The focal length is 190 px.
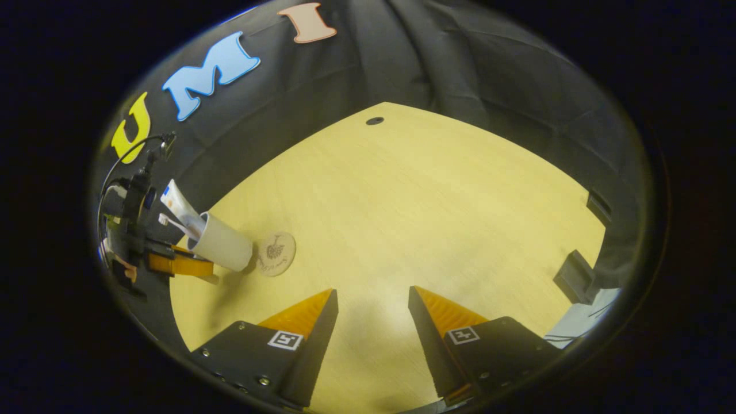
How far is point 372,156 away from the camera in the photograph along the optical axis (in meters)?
0.383

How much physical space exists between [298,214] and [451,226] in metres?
0.269

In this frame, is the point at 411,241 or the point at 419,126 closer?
the point at 411,241

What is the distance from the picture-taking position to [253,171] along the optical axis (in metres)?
0.557

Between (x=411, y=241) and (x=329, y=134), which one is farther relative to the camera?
(x=329, y=134)

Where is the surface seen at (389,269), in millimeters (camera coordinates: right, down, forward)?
(26, 82, 220)

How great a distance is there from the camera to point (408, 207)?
270 millimetres

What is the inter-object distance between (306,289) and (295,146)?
53.4cm

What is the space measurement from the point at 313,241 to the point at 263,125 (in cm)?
48.9

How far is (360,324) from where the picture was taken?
0.599 ft

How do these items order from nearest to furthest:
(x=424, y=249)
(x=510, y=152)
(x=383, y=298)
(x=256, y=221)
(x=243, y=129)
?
(x=383, y=298) < (x=424, y=249) < (x=510, y=152) < (x=256, y=221) < (x=243, y=129)

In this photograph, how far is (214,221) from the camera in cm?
21.5

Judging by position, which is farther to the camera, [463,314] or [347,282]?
[347,282]

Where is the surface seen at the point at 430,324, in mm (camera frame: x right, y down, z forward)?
(38, 79, 89)

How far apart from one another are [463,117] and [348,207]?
2.005 feet

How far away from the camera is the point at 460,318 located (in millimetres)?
86

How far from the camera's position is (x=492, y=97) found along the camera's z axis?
391 mm

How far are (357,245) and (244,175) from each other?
0.561 meters

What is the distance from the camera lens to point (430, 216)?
24.9 cm

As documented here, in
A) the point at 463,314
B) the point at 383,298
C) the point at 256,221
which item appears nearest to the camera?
the point at 463,314

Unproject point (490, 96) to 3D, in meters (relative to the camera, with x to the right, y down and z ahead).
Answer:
(0.403, -0.435, 0.395)

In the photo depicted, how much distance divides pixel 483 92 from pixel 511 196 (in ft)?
1.628

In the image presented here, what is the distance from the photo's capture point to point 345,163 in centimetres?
39.7
